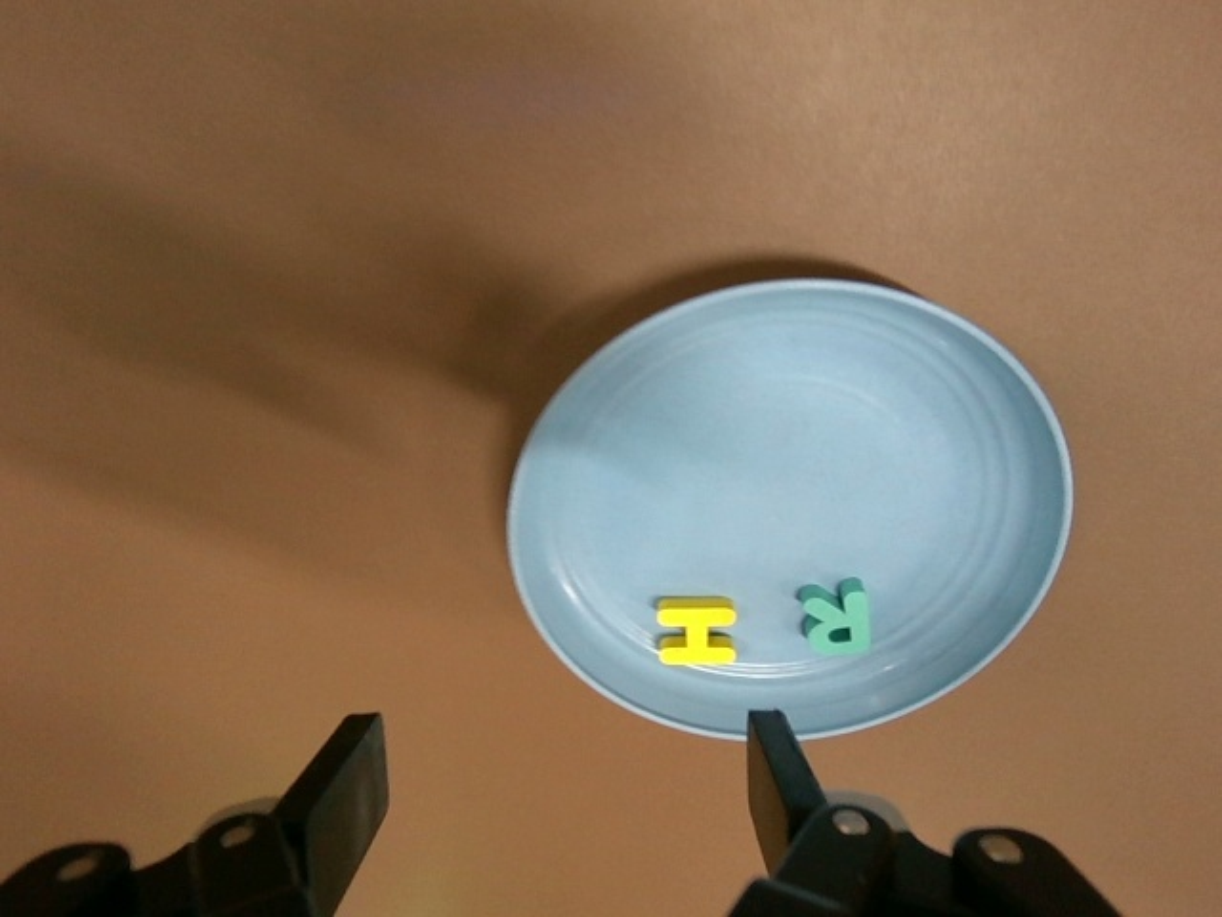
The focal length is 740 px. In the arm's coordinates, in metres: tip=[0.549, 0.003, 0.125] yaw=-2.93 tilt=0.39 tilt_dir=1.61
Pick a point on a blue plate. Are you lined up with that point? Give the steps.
Blue plate: at (631, 447)
Going straight down, the gripper lands at: (604, 467)
Gap right in the picture ≈ 0.010 m
Gap up in the picture ≈ 0.008 m
Picture right, in the arm's axes = (cos(yaw), sin(yaw)) = (cos(-2.93), sin(-2.93)) = (-0.978, -0.210)
Picture up, in the arm's axes = (-sin(yaw), cos(yaw)) = (0.210, -0.978)
Move = gap right × picture right + gap up × picture up = 0.010 × (-0.978, -0.210) + 0.008 × (0.210, -0.978) = (-0.008, -0.010) m
Goal = tip + move = (0.549, 0.003) + (-0.008, -0.010) = (0.541, -0.007) m
Length of the move = √((-0.008)² + (-0.010)²) = 0.013 m
Lined up (within 0.02 m)? 0.013 < 0.02, so yes
